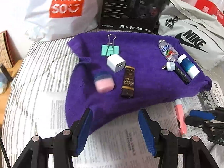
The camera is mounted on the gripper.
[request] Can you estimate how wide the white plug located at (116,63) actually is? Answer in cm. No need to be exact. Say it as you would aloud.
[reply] four centimetres
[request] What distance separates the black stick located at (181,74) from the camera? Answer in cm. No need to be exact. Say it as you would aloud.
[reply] twenty-six centimetres
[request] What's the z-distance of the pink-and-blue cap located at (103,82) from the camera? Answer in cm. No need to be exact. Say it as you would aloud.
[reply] nineteen centimetres
